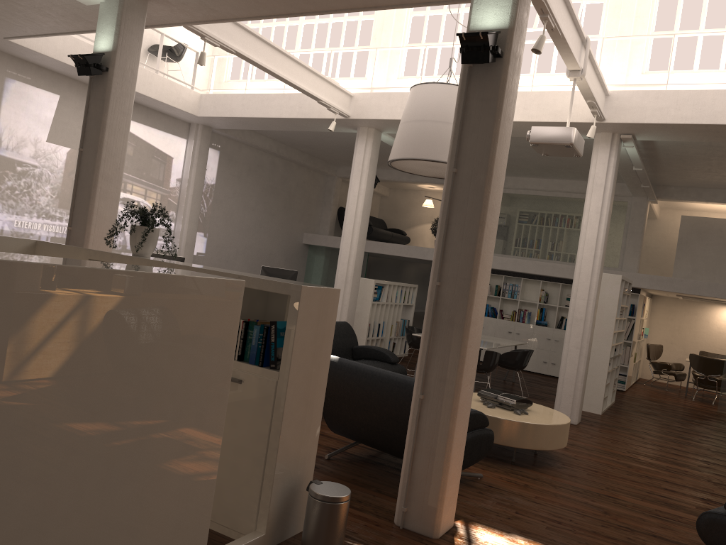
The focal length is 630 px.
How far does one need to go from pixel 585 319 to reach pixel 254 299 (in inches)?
291

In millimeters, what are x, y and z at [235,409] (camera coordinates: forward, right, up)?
(4664, -949, -1018)

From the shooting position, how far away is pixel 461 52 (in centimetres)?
504

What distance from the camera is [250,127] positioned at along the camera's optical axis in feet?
48.4

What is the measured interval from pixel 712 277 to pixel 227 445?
1500 centimetres

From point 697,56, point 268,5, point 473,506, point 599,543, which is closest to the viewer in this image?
point 599,543

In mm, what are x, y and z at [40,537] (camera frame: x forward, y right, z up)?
(2881, -1476, -1213)

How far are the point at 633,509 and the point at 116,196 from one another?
6.87 metres

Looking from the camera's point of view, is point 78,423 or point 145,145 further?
point 145,145

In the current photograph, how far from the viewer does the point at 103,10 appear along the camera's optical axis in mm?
7511

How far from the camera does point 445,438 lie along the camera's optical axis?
5127 mm

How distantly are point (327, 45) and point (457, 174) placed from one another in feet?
32.9

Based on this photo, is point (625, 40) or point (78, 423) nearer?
point (78, 423)

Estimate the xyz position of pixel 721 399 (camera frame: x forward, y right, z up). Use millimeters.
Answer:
(14749, 8407, -2969)

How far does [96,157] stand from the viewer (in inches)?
291

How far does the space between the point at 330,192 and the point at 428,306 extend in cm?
1595

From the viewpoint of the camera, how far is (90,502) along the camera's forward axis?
3098 mm

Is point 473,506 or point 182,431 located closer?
point 182,431

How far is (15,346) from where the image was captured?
265 cm

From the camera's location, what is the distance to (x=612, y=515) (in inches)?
250

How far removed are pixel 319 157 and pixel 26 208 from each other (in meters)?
9.41

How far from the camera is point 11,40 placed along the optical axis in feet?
34.3

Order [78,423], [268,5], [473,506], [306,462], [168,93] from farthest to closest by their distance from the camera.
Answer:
[168,93] > [268,5] > [473,506] > [306,462] > [78,423]
